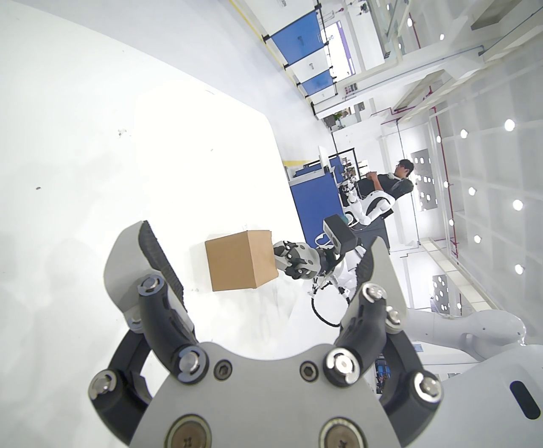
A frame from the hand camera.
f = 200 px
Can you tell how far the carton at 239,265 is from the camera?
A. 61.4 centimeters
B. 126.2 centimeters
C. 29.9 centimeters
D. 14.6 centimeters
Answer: C
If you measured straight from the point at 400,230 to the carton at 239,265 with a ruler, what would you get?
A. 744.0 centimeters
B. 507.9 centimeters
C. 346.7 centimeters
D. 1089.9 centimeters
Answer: A
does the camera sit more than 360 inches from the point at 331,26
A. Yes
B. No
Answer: B
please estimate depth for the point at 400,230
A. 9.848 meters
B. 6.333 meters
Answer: B
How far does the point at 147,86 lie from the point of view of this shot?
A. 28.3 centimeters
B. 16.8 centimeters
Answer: A
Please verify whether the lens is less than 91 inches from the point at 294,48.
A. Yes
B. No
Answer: B
